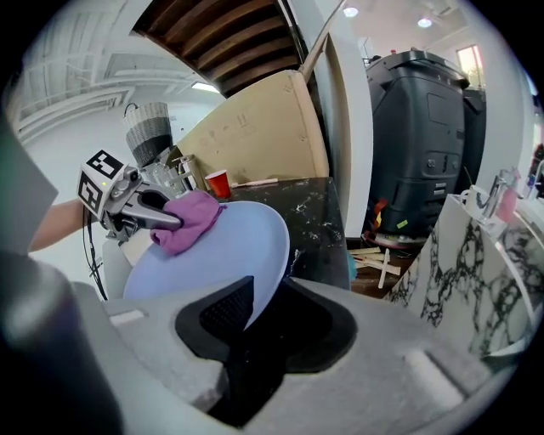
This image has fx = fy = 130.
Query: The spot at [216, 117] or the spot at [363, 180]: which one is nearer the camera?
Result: The spot at [216, 117].
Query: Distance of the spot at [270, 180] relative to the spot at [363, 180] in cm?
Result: 42.9cm.
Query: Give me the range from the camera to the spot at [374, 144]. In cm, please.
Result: 53.2cm.
